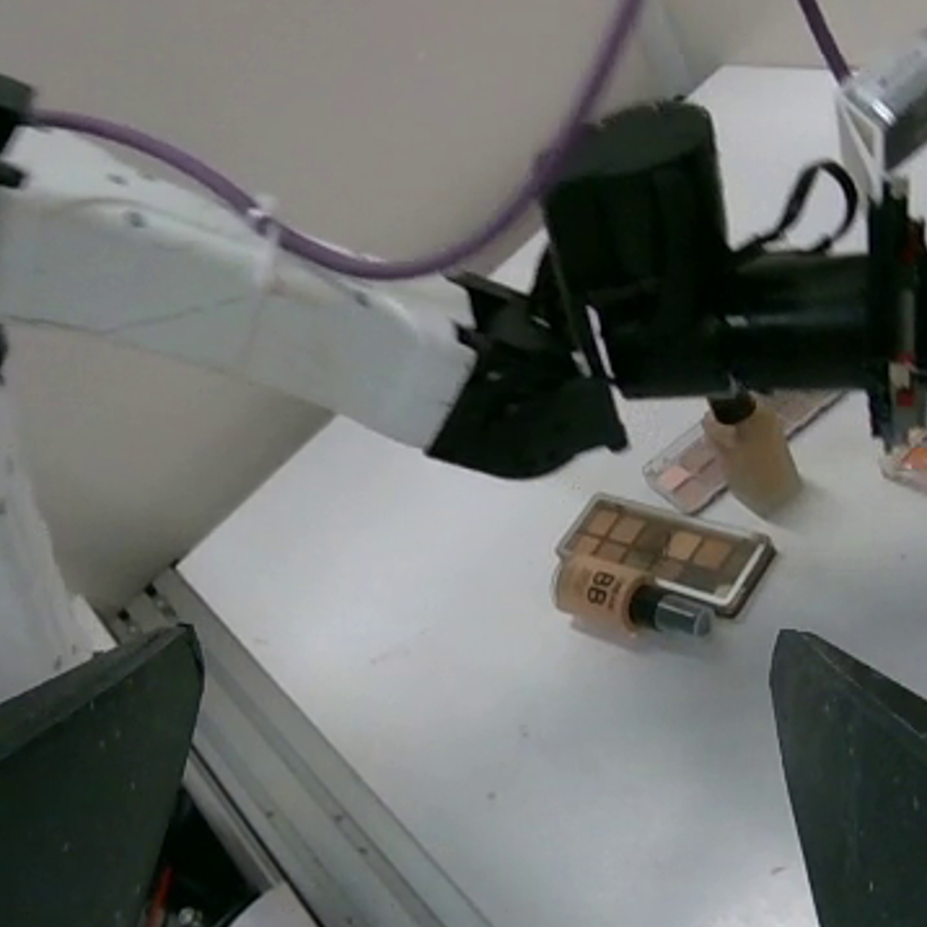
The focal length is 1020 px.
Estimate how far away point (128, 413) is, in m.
0.819
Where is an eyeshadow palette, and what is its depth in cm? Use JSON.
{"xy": [708, 563], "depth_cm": 57.9}
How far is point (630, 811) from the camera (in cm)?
50.6
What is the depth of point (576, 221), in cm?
37.5
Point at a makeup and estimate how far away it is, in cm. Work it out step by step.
Position in the image: (604, 594)
Opposite edges: (626, 630), (640, 569)
Size in pixels = √((640 − 626)² + (630 − 569)²) = 63 px
Physical size ≈ 3.4 cm
Depth = focal length × physical size / size in pixels = 1020 × 3.4 / 63 = 55.0 cm
